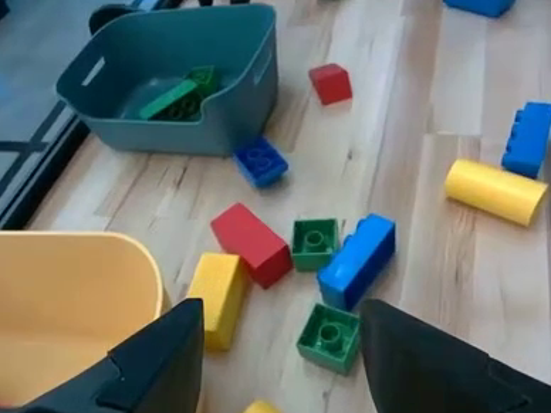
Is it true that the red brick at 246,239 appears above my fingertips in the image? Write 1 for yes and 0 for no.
1.

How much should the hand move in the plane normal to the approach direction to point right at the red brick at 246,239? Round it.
Left by 0.01 meters, down by 0.06 meters.

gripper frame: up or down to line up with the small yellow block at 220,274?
Down.

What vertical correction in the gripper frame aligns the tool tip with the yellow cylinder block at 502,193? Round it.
Down by 0.02 meters.

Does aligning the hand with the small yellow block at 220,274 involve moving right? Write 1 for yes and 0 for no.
0

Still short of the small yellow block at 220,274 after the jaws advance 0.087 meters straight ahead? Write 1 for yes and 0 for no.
1

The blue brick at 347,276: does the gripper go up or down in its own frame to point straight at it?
Down.

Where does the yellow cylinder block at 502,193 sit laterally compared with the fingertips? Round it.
Right by 0.17 meters.

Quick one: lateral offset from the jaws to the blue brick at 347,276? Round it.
Right by 0.06 meters.

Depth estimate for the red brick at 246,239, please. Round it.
Approx. 0.34 meters.

